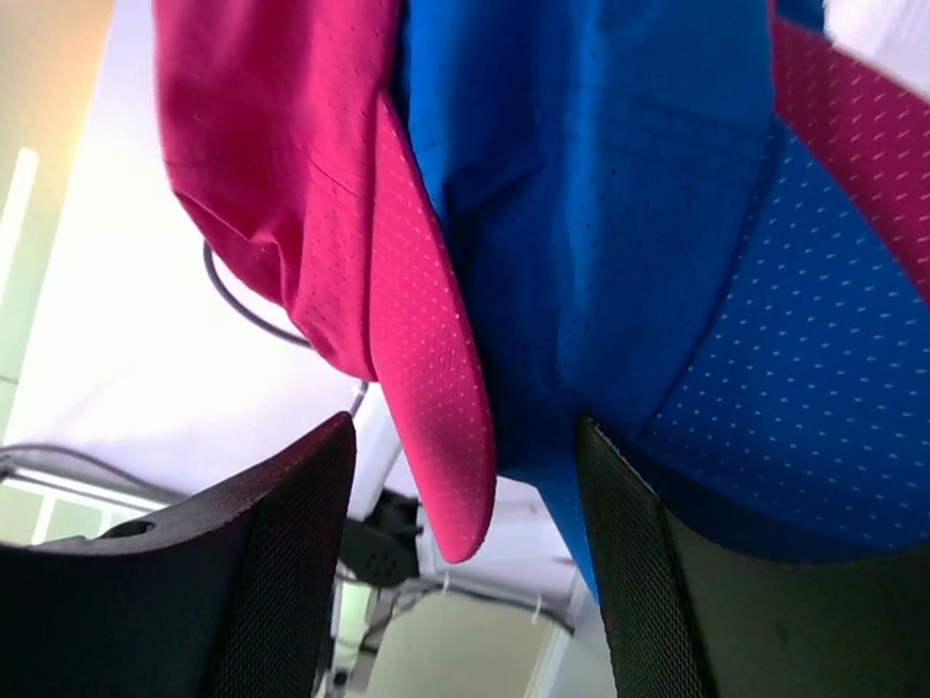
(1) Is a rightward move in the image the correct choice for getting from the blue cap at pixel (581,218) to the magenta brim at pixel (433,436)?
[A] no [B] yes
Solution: [A]
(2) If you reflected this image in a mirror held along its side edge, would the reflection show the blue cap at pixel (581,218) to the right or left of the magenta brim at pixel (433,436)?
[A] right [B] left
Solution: [B]
